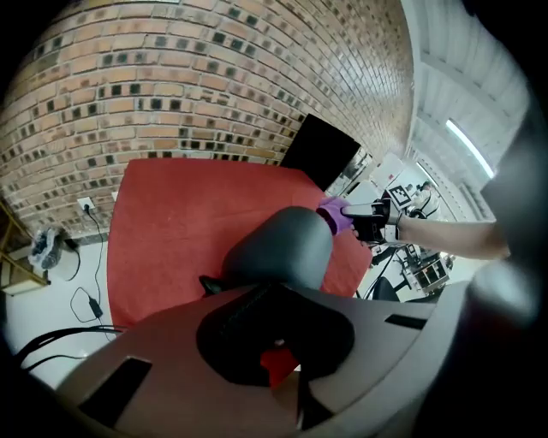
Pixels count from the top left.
Prompt: What depth does the camera see the spot at pixel (158, 246) at? Use m. Number only.
Response: 0.182

Prompt: Measure the spot at pixel (171, 185) to the spot at pixel (158, 246), straight line. Use m. Number only.
Response: 0.167

Prompt: Looking at this photo, is the spot at pixel (171, 185) farther from the camera than the spot at pixel (200, 112)? (yes/no)
Response: No.

Prompt: Distance from camera to the spot at pixel (203, 176): does it exceed 0.6 m? (yes/no)
Response: No.

Prompt: camera to the spot at pixel (352, 212) distance pls
Use m. Number only.
Response: 0.287

